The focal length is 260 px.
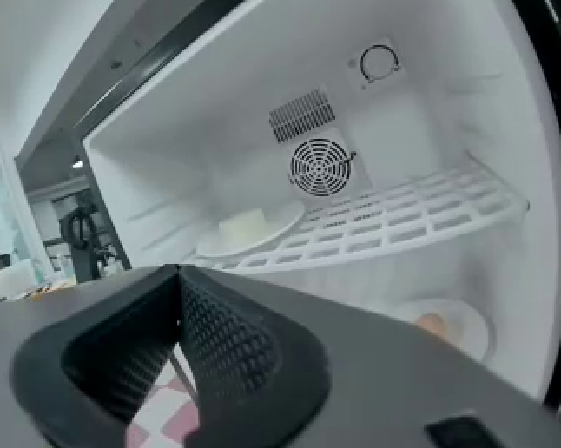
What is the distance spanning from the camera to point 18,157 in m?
2.020

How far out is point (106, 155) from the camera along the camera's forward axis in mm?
256

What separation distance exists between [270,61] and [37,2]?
2400 mm

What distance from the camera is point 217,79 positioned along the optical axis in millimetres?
219

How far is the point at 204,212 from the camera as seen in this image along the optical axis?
404 mm

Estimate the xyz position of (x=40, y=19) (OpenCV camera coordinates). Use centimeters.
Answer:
(-171.2, -148.6, 100.0)

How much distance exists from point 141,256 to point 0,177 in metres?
3.237

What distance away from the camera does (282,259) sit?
0.266 m

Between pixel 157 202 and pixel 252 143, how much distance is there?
0.556 ft

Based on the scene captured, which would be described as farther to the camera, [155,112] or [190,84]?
[155,112]

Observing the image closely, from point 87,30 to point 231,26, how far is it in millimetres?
1589

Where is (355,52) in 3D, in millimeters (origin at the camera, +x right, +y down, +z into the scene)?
(106, -199, 293)

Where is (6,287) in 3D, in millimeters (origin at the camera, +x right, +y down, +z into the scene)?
(-1587, 537, 1085)

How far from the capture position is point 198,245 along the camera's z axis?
37.8 cm

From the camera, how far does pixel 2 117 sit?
1.719m

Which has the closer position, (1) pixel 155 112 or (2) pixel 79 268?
(1) pixel 155 112

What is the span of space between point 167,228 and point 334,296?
29.5cm

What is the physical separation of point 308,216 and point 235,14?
0.272 metres

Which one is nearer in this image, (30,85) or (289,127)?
(289,127)

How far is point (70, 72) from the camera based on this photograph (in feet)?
3.833

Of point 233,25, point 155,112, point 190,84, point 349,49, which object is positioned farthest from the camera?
point 349,49

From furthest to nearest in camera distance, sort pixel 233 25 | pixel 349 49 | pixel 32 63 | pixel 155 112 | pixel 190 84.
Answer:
pixel 32 63 > pixel 349 49 > pixel 155 112 > pixel 190 84 > pixel 233 25

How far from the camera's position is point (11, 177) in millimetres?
1871
